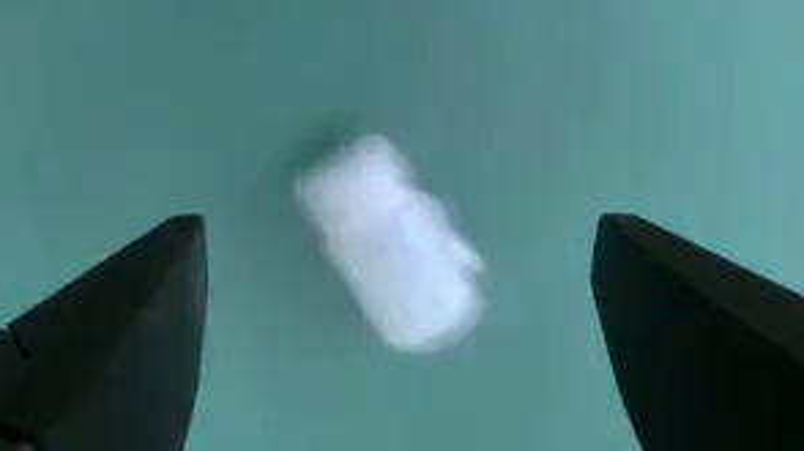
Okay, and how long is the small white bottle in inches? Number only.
3.1
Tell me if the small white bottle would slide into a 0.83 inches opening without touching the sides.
no
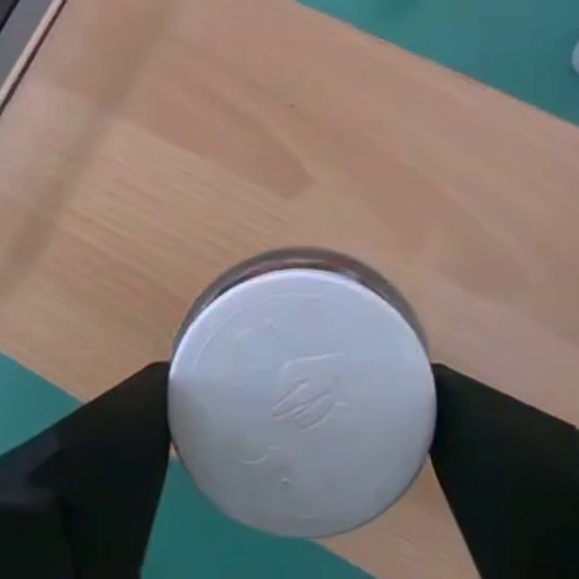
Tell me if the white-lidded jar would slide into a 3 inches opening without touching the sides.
yes
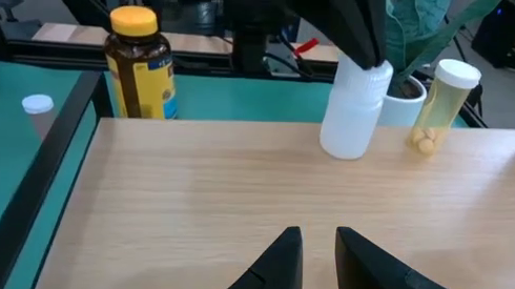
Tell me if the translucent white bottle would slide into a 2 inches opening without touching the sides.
yes
